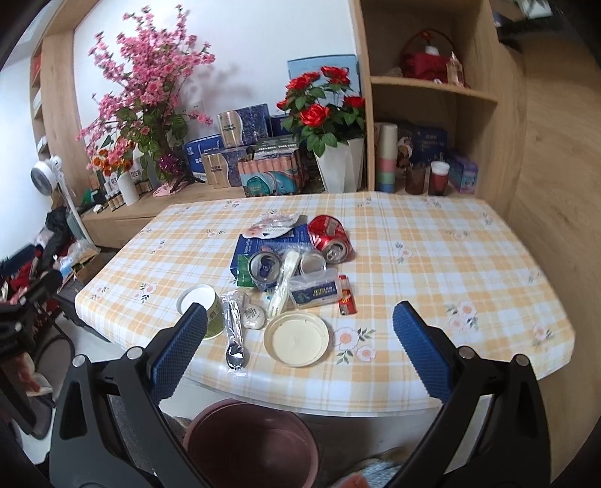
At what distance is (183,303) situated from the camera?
332 millimetres

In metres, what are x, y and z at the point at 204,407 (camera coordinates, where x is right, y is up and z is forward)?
(-0.344, -0.593, 0.607)

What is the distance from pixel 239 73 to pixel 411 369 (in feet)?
3.91

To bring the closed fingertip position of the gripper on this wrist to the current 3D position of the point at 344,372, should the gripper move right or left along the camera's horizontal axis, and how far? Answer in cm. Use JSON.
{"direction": "right", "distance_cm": 5.5}

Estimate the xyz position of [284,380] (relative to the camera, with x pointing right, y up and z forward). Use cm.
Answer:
(-2.2, -18.4, 26.3)

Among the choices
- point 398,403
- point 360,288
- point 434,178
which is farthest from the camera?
point 434,178

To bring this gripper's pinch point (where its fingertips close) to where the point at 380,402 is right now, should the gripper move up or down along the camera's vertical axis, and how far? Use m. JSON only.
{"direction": "down", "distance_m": 0.165}

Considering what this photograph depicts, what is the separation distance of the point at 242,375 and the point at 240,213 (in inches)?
19.26

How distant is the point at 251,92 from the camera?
2.902 ft

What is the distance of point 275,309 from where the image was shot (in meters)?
0.34

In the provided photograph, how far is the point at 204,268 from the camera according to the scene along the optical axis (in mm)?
473

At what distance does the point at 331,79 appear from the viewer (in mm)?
547

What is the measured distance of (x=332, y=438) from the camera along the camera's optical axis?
498mm

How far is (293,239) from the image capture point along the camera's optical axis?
0.46 m

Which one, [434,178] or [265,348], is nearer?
[265,348]

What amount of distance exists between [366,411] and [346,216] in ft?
1.49

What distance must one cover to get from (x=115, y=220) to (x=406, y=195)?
1450mm

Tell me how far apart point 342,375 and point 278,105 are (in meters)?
0.69

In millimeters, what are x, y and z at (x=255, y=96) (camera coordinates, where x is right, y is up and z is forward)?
(-207, 657, 894)

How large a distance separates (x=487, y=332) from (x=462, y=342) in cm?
5.4

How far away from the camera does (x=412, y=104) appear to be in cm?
74.2

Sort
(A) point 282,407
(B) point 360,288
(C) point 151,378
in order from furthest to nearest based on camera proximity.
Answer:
1. (B) point 360,288
2. (A) point 282,407
3. (C) point 151,378

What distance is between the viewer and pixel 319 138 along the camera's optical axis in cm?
58.0

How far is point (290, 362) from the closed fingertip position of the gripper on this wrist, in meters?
0.20

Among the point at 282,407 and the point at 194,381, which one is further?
the point at 194,381

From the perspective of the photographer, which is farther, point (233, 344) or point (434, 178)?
point (434, 178)

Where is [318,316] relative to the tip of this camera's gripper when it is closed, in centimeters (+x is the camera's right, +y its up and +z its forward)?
(2.6, -8.1, 21.7)
